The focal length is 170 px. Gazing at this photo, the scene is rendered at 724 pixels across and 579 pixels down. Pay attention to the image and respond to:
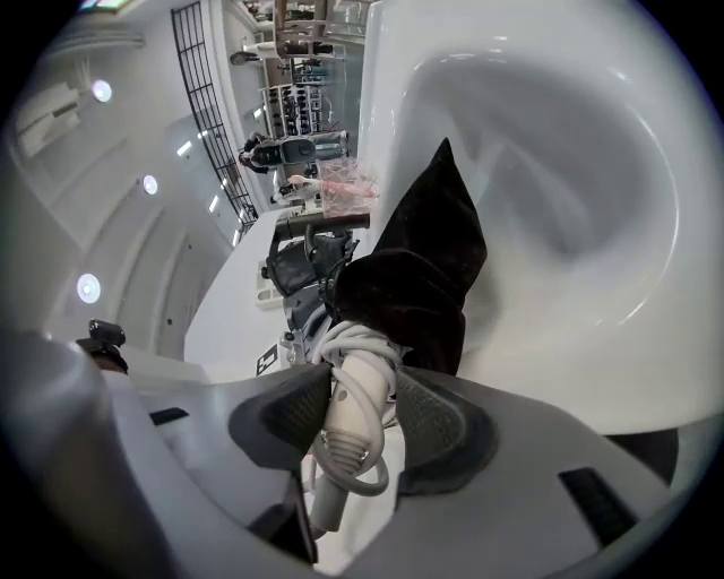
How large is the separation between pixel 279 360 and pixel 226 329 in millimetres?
3384

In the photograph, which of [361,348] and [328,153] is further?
[328,153]

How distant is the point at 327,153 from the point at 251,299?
278.5 centimetres

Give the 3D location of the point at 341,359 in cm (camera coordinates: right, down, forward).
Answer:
(-1.5, 4.7, 10.1)

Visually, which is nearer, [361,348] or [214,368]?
[361,348]

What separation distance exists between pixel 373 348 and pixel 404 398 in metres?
0.034

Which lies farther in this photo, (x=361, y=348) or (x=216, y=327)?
(x=216, y=327)

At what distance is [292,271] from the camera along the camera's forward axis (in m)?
1.308

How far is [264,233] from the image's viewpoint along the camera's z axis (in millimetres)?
3765

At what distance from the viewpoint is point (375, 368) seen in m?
0.095

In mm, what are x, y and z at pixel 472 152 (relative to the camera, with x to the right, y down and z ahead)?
(133, -163, 160)

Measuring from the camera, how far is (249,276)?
315.0 cm

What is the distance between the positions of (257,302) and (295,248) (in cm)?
226.2

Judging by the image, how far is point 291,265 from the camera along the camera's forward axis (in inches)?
49.42

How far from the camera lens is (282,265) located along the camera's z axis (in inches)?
47.01

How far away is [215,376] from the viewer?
1562 millimetres

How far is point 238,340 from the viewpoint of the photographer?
245.3 centimetres

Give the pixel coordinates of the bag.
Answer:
(423, 266)
